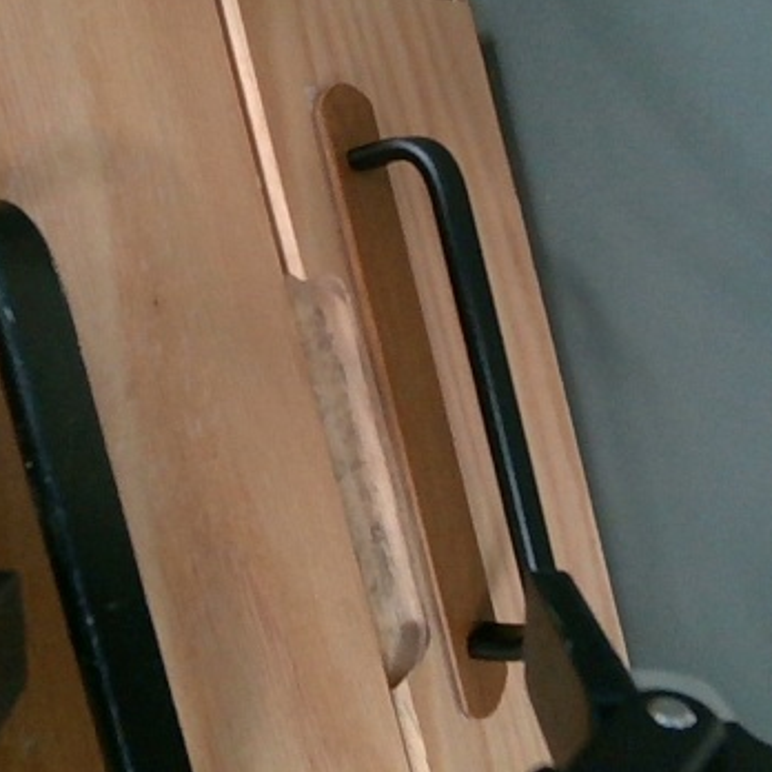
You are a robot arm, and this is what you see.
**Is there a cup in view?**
No, there is no cup in view.

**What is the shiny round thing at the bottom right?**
A grey metal bolt or screw head

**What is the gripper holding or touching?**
It seems to be at the lower end of a black bar handle, though a firm grip isn't clear.

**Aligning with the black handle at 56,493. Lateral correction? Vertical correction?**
Left by 28 millimeters, up by 28 millimeters

